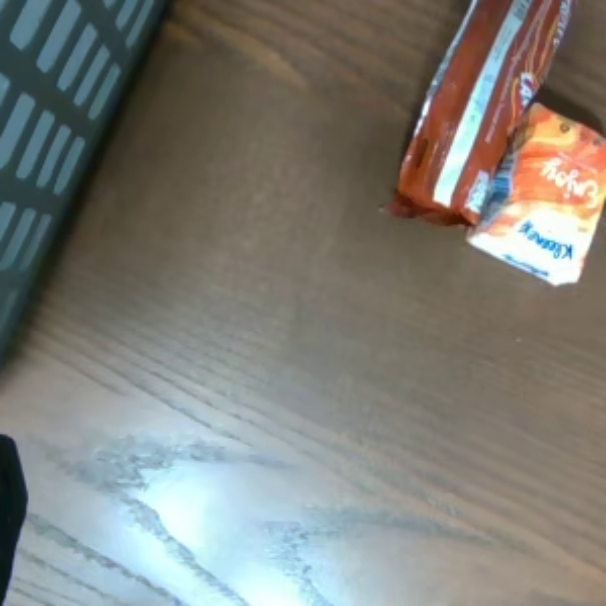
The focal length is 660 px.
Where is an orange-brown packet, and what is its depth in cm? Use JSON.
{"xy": [493, 69], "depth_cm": 31.3}
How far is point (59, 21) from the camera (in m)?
0.217
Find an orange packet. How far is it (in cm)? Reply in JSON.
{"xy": [538, 225], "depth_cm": 30.5}
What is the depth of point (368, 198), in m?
0.339
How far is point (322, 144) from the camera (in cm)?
34.1
